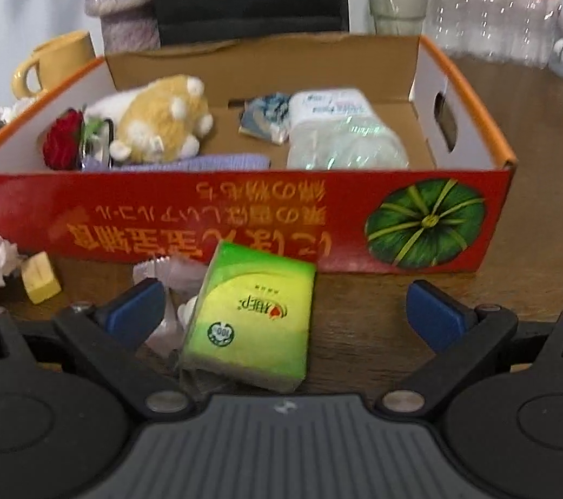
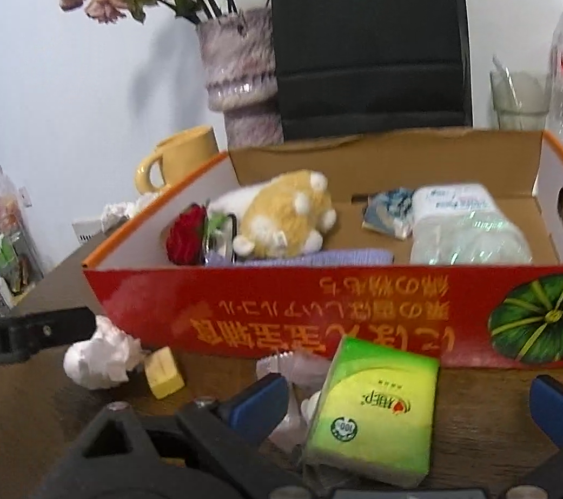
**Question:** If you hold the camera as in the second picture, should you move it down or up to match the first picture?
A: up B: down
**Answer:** B: down

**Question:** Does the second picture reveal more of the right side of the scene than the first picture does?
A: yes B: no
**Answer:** B: no

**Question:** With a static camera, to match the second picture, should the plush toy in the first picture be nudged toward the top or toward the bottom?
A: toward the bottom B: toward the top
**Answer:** A: toward the bottom

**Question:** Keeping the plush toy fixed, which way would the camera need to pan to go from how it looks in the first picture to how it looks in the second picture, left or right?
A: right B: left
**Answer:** B: left

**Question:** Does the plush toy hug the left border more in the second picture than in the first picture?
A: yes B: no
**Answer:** B: no

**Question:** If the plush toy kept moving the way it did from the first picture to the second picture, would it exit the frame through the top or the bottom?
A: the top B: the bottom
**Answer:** B: the bottom

